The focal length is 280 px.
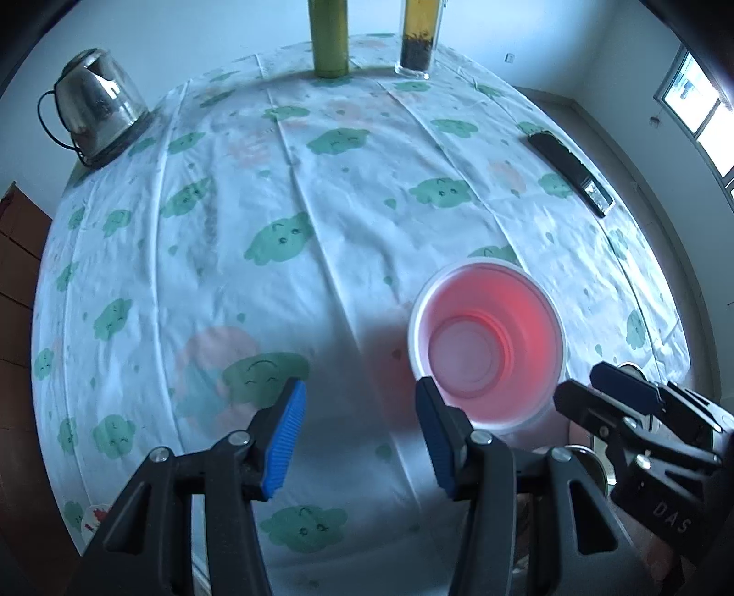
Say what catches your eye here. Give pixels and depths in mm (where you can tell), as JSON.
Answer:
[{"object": "round table", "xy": [320, 220], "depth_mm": 241}, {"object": "kettle", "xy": [96, 109]}]

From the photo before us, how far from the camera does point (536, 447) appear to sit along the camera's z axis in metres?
0.181

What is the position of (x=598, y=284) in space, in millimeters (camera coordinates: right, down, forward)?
(269, -33, 229)

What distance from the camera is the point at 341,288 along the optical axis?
0.725ft

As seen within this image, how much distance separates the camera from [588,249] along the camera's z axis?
24.2 cm

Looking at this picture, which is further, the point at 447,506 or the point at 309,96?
the point at 309,96

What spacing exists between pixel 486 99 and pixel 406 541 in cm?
58.2

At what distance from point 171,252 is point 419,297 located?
0.242 m

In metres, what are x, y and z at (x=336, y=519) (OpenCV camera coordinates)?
(-0.016, 0.151, 0.166)

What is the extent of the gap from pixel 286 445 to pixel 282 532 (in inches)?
5.82

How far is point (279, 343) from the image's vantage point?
0.679 ft

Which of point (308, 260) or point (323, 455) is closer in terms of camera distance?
point (323, 455)

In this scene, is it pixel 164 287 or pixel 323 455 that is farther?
pixel 164 287

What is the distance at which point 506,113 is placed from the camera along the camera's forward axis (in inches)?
12.59

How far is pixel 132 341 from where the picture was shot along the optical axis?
0.204 meters

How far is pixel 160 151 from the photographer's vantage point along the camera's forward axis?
0.290m

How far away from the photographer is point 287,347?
0.676ft

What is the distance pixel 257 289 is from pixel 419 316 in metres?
0.134
